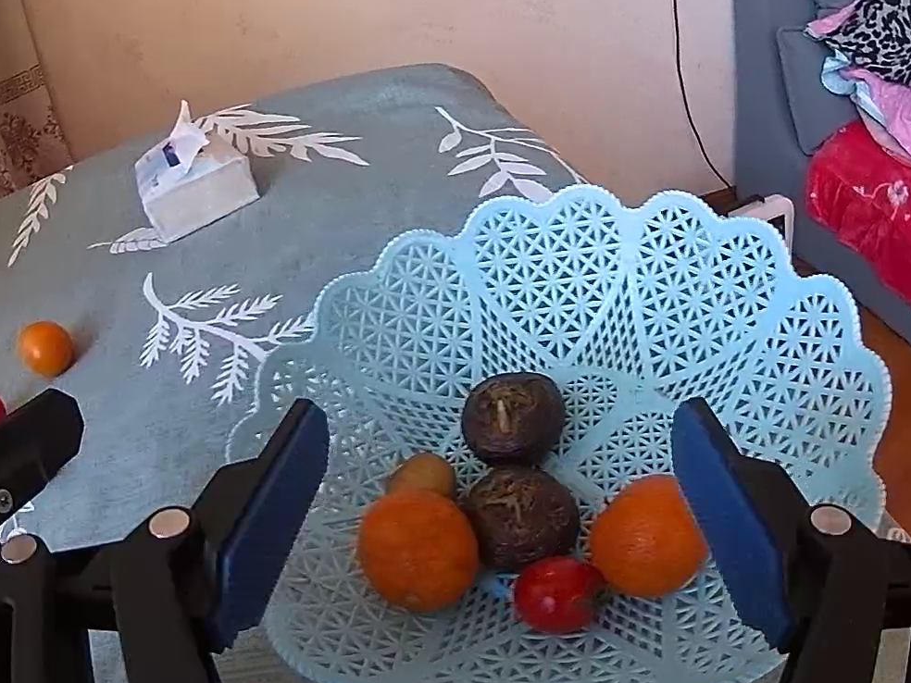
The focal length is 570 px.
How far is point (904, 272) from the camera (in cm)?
101.8
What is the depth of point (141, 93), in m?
1.045
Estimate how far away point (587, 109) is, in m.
1.395
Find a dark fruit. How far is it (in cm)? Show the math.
Location: (513, 416)
Edges: (461, 420), (563, 417)
Apparent size = sqrt((563 - 461)^2 + (420 - 417)^2) = 102 px
Real size ≈ 3.8 cm
Distance = focal length * real size / apparent size = 570 * 3.8 / 102 = 21.2 cm
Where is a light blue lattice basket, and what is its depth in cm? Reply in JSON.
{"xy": [647, 308], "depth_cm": 23.6}
